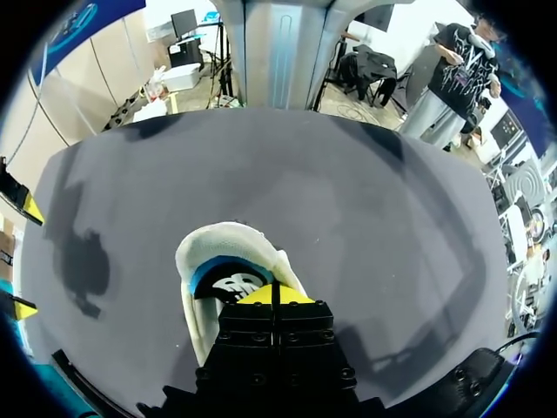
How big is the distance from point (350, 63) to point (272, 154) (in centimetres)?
202.1

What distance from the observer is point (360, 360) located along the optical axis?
14.4cm

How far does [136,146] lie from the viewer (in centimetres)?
24.0

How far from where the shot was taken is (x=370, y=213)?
220mm

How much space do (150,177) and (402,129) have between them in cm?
150.5

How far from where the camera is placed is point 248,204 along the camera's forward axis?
212 millimetres

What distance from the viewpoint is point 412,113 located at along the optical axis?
875mm

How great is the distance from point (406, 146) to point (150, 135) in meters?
0.49

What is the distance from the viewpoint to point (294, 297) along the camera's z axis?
8.8 cm

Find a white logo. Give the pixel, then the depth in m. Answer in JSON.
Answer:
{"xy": [228, 280], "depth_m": 0.113}

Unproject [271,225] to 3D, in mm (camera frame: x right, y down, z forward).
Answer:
(-6, 14, 204)

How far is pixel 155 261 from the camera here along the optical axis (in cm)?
17.5

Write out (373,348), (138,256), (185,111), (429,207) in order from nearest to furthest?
1. (373,348)
2. (138,256)
3. (429,207)
4. (185,111)

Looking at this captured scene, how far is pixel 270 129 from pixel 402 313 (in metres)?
0.33

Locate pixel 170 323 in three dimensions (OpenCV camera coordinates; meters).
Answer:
(-0.117, 0.120, 0.150)

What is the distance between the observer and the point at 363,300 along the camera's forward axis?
0.18 m

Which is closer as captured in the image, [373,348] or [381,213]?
[373,348]

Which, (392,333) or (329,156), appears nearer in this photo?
(392,333)
